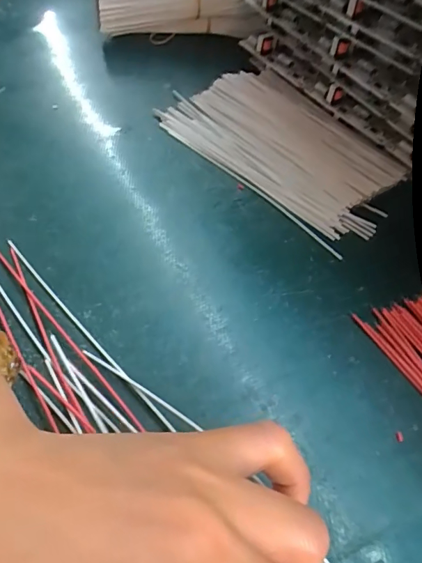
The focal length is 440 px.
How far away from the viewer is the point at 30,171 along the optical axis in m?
0.27

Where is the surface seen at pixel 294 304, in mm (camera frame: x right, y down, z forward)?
(41, 11, 217)

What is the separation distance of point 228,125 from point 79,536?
0.25m

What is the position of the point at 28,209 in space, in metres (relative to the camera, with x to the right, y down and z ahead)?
(-0.100, -0.039, 0.242)

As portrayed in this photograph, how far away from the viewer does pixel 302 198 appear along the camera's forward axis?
25.3 cm

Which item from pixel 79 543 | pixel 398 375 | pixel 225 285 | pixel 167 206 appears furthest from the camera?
pixel 167 206

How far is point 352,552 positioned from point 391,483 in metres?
0.03

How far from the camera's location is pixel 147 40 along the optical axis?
0.34 meters

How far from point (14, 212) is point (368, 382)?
200mm

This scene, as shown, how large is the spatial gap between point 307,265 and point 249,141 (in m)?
0.10

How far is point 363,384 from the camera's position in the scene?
193mm

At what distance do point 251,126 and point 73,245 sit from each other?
139 millimetres

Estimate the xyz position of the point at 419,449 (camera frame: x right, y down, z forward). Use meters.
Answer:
(0.084, 0.068, 0.179)

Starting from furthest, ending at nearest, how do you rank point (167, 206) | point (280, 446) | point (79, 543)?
point (167, 206), point (280, 446), point (79, 543)

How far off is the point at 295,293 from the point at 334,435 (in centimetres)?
7.0

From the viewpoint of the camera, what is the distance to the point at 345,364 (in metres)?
0.20

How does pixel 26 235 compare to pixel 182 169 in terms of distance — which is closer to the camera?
pixel 26 235

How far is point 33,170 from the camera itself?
26.6 cm

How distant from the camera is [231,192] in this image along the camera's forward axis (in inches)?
10.13

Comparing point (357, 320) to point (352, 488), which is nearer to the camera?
point (352, 488)

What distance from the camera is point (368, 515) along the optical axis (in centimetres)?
16.3

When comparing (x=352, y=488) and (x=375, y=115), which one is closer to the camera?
(x=352, y=488)

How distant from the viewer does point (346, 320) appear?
21.2 cm
